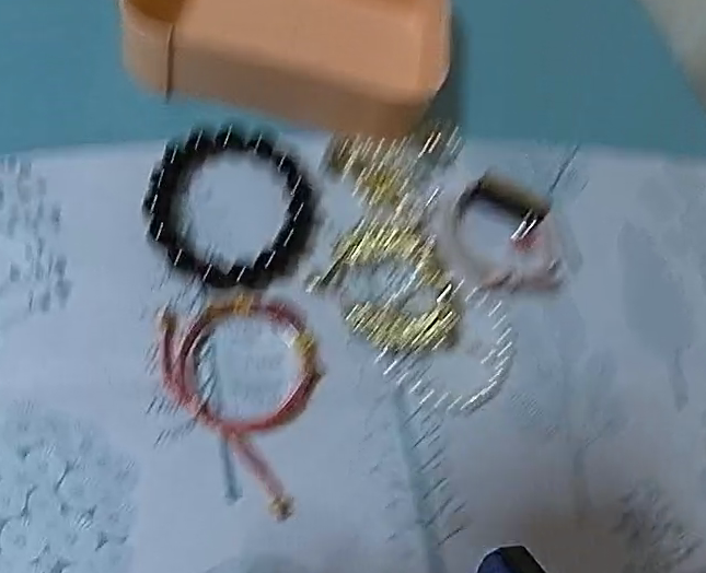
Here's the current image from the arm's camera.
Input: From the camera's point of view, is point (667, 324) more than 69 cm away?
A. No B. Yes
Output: A.
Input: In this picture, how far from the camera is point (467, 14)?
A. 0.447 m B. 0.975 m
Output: A.
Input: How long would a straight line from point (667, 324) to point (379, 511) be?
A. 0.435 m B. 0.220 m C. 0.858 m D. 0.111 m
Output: B.
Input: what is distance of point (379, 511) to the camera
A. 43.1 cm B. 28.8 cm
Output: B.
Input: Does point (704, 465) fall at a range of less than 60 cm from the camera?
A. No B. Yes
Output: B.
